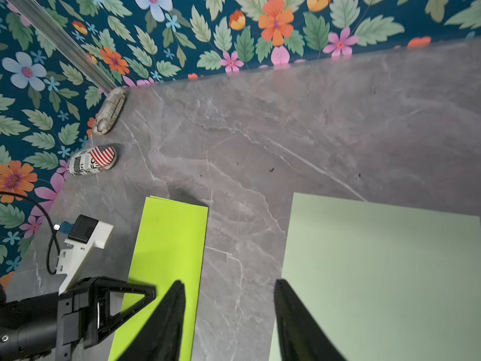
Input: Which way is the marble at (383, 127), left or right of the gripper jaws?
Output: Right, as far as I can tell.
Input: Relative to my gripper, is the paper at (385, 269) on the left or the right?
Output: Right.
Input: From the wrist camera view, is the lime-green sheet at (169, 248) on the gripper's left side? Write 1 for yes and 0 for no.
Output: 1
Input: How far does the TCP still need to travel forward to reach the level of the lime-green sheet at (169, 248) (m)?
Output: 0.184 m in the pointing direction.
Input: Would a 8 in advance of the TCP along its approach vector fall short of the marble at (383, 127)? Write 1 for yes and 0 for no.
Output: 1
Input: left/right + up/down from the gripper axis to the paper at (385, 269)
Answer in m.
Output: The sideways and vertical offset from the gripper's axis to the paper at (385, 269) is 0.196 m to the right and 0.118 m down.
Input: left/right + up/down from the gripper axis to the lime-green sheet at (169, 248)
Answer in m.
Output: Move the gripper 0.091 m to the left and 0.160 m down.
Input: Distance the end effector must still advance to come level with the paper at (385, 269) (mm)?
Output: Still 112 mm.
